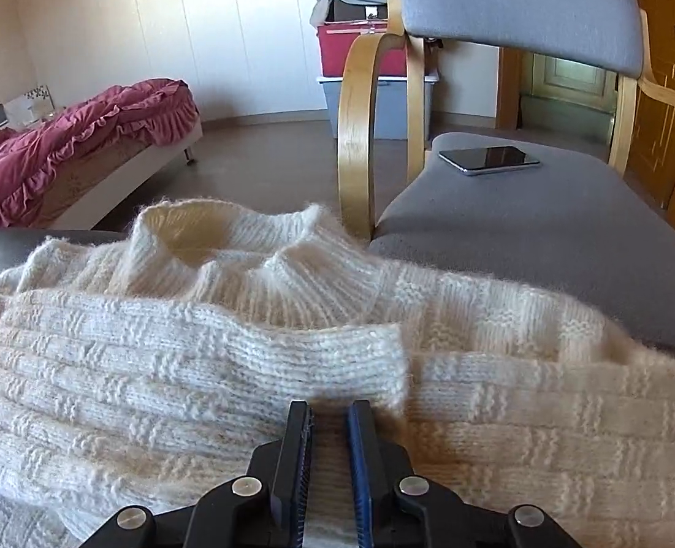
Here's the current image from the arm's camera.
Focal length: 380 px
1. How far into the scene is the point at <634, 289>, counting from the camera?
~291 millimetres
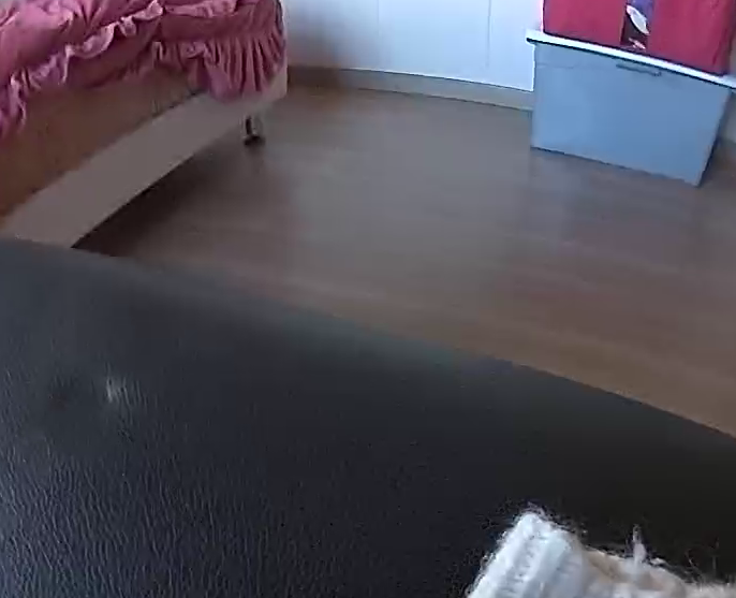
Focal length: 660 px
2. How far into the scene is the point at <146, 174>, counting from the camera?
~1290 millimetres
